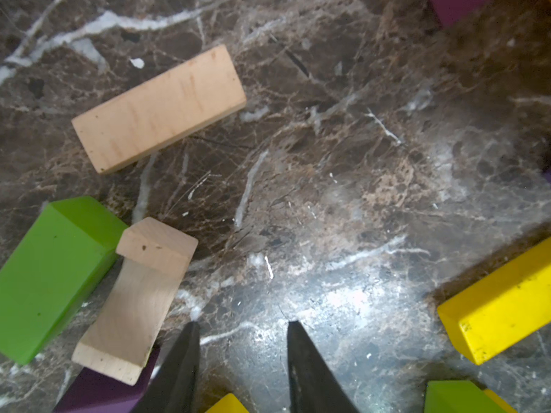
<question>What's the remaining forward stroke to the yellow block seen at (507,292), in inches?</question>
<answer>About 1.2in.</answer>
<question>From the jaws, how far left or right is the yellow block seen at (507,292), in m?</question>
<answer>For the yellow block seen at (507,292): 0.140m right.</answer>
